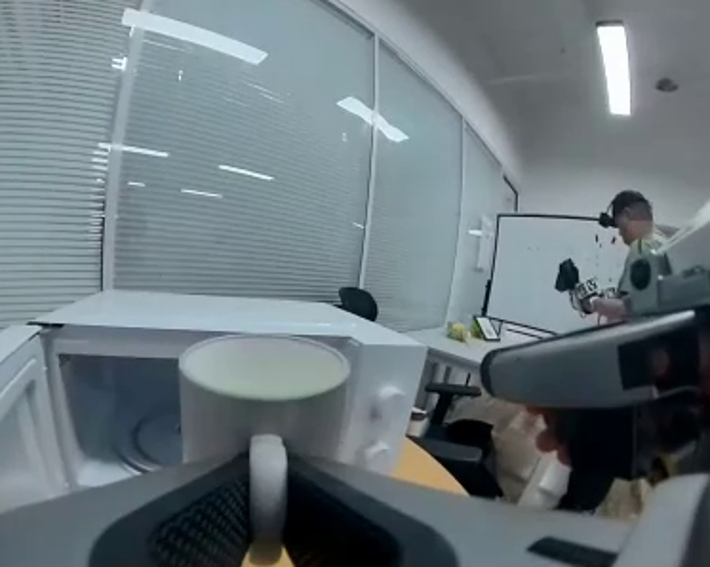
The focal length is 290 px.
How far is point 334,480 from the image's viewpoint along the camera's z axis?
0.266 feet

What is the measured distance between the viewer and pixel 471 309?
8.791 feet

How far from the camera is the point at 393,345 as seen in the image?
0.335 m

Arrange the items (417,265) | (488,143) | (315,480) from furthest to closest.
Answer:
(488,143) > (417,265) > (315,480)

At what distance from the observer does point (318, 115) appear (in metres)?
1.136

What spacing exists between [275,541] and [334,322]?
319 millimetres

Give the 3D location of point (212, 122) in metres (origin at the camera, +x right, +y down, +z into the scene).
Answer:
(-0.424, -0.541, 0.801)

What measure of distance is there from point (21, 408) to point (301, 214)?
3.500 ft

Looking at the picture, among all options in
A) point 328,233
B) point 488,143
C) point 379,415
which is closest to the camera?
point 379,415

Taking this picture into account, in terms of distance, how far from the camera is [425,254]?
1.879 m

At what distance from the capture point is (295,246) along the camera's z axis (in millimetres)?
1104

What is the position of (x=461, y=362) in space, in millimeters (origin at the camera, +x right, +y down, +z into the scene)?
(520, 362, 1384)

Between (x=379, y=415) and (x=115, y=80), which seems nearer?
(x=379, y=415)

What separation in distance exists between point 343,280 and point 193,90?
959 millimetres

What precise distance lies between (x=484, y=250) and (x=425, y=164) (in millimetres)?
1304

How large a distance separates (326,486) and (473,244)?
267.0cm

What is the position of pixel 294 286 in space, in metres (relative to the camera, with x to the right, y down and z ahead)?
(-0.235, 0.009, 1.116)

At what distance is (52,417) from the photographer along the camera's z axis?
0.162 meters

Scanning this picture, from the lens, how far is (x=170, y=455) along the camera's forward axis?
295 millimetres

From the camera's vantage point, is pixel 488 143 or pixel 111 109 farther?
pixel 488 143

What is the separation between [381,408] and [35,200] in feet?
2.981

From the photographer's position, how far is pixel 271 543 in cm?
8.0

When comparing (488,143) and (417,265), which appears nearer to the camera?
(417,265)
